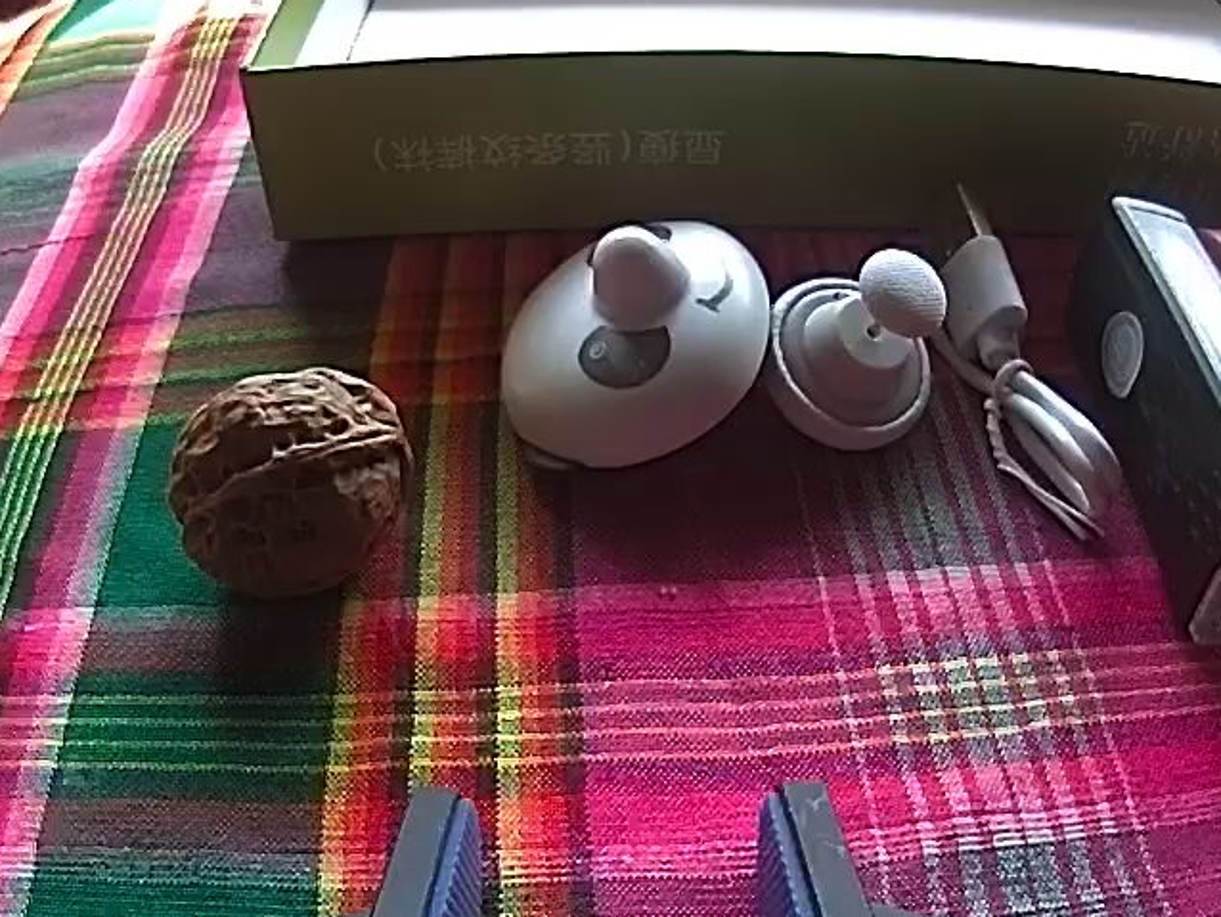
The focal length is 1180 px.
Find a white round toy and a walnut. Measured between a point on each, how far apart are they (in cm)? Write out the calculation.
White round toy: at (640, 341), depth ~ 15.6 cm
Walnut: at (289, 471), depth ~ 13.7 cm
Difference across the image ~ 4.6 cm
Depth difference = 15.6 - 13.7 = 1.9 cm
Distance = sqrt(difference across the image**2 + depth difference**2) = sqrt(4.6**2 + 1.9**2) = 5.0 cm
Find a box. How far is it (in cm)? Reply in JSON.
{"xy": [555, 22], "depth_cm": 26.2}
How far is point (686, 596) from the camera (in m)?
0.152
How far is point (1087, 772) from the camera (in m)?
0.132
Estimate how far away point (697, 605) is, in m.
0.150
